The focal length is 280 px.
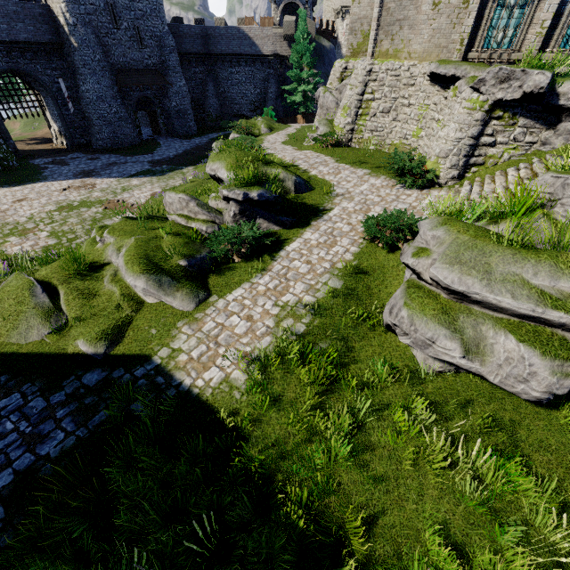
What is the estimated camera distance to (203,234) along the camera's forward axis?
947 cm

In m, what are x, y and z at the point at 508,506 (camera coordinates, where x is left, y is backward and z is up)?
(-3.46, -4.43, -3.44)

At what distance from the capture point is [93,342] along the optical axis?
6.48 metres

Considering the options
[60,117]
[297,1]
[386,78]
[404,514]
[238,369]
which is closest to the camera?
[404,514]

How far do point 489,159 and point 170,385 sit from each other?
1441cm

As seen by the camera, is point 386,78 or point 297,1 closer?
point 386,78

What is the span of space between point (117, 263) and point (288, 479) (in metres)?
7.43

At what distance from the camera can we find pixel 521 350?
187 inches

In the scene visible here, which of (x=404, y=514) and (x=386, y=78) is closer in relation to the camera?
(x=404, y=514)

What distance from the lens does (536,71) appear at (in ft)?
31.6

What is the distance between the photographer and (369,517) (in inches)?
169

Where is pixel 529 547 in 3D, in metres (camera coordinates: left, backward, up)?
(-3.48, -4.06, -3.74)

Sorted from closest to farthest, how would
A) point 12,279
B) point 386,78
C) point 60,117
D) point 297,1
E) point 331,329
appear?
point 331,329 → point 12,279 → point 386,78 → point 60,117 → point 297,1

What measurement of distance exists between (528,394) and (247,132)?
28.5 metres

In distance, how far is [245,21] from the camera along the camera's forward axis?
36.5 metres

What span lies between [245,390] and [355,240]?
20.5 ft

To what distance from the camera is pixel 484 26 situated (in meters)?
13.5

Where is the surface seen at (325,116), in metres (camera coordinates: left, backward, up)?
(-2.93, -20.62, 12.21)

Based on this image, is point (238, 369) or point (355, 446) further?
point (238, 369)

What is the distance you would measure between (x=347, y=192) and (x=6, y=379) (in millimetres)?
12305

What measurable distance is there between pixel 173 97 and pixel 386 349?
38.2 m

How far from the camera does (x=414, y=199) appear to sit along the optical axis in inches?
463

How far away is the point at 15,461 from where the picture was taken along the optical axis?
4.79 meters
